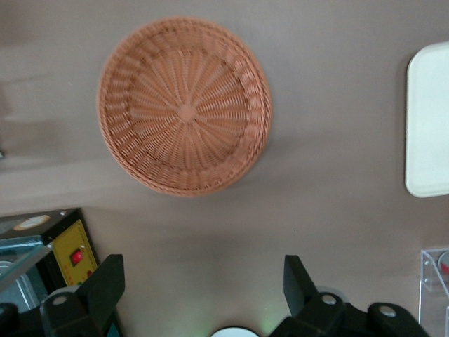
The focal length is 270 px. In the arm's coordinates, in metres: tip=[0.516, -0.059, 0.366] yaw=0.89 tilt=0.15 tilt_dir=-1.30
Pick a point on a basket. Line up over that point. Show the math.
Basket: pixel (184, 101)
Going straight down, the gripper lands at: (235, 146)
Gap right in the image ≈ -0.092 m
Gap up in the image ≈ 0.081 m
Image right, in the arm's axes = (cos(yaw), sin(yaw)) = (cos(0.89), sin(0.89)) = (0.629, 0.777)
Image up, in the arm's axes = (-sin(yaw), cos(yaw)) = (-0.777, 0.629)
Move = gap right · image right + gap up · image up = -0.092 · (0.629, 0.777) + 0.081 · (-0.777, 0.629) = (-0.121, -0.021) m
New position = tip + move = (0.516, -0.059) + (-0.121, -0.021) = (0.395, -0.080) m
Distance to move = √((-0.121)² + (-0.021)²) = 0.123 m
Lined up before moving (within 0.02 m)? 0.123 ≥ 0.02, so no
